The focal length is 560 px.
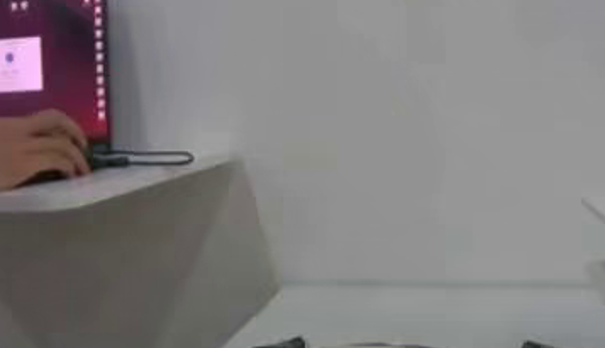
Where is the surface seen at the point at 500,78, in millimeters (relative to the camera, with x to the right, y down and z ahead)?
(262, -125, 719)

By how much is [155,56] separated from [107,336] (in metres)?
0.472

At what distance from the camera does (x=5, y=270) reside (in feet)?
3.455

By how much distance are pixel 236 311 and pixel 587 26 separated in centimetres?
65.1

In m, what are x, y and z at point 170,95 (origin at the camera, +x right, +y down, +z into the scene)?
(-0.197, -0.117, 0.913)

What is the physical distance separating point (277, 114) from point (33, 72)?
409 millimetres

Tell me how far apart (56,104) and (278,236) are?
40.6 cm

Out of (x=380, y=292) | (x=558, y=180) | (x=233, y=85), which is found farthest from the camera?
(x=233, y=85)

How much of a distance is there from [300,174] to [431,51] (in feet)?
0.837

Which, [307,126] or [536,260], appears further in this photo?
[307,126]

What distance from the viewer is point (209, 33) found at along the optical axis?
879 millimetres

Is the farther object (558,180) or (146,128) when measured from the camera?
(146,128)

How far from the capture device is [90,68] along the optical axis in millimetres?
922

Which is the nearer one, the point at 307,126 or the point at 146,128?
the point at 307,126

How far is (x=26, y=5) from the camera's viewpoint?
98.1 centimetres

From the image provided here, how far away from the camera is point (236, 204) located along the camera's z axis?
87.7 cm

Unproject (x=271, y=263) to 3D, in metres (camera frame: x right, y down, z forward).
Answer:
(-0.044, 0.138, 0.865)

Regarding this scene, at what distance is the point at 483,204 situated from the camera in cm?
73.7

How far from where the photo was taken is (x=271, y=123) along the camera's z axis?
2.786 ft

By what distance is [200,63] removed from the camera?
2.914ft

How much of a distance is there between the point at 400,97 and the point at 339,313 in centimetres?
30.3

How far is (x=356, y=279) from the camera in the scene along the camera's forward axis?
2.673 ft

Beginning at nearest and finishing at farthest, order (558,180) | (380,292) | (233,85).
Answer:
(558,180)
(380,292)
(233,85)
